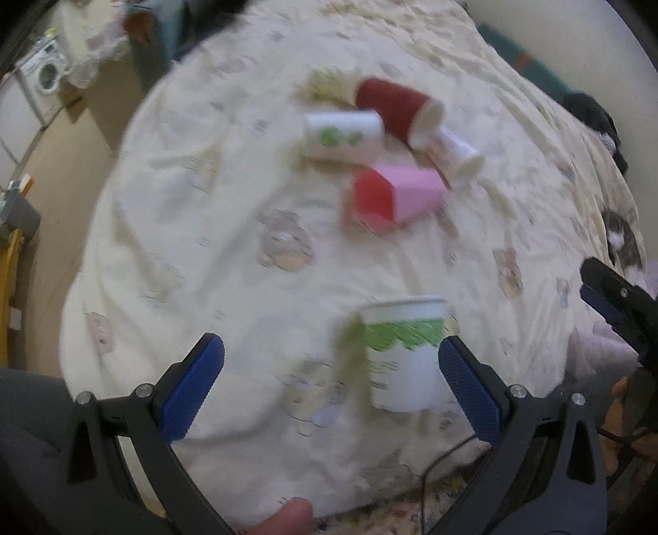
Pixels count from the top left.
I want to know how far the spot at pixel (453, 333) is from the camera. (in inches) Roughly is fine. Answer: It's roughly 9 inches from the lens.
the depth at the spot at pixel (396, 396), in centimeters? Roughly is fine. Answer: The spot at pixel (396, 396) sits about 16 centimeters away.
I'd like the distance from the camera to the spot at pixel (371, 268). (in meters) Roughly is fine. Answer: Looks like 0.24 meters.
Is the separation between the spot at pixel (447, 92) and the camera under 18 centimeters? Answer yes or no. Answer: No.
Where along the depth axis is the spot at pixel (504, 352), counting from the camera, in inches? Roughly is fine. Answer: It's roughly 9 inches from the lens.
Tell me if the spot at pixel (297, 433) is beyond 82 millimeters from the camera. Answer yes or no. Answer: Yes.
